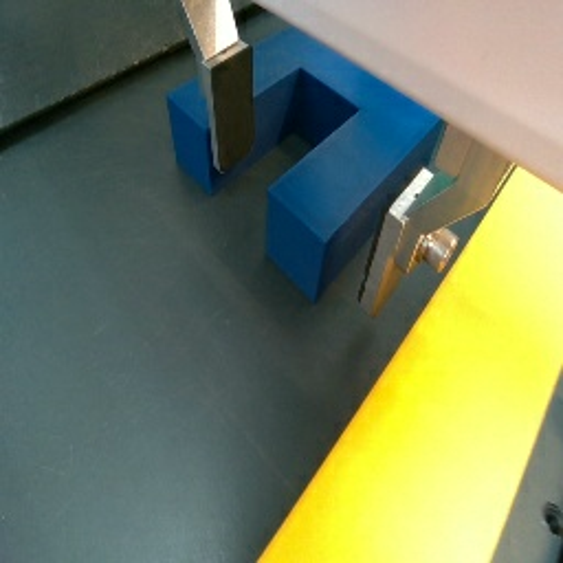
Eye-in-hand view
Q: How far is point (133, 484) from where the picture was taken? Report lengths in centimetres.
A: 11.3
Q: Please tell me the depth of point (190, 399) as seen from the camera. Report lengths in centimetres.
A: 12.8
Q: From the viewpoint of this shot, is point (227, 533) under 30 centimetres away? Yes or no?
A: Yes
Q: how much further back is point (370, 201) compared to point (445, 210)
Report lengths in centimetres.
A: 4.4
Q: Compute the depth of point (53, 137) in camera coordinates. Report lengths in centimetres.
A: 19.3
Q: Give me the depth of point (227, 196). Report lengths in centimetres.
A: 17.8
Q: How distant is point (227, 533) from point (227, 196)? Report lengths in centimetres.
A: 11.7
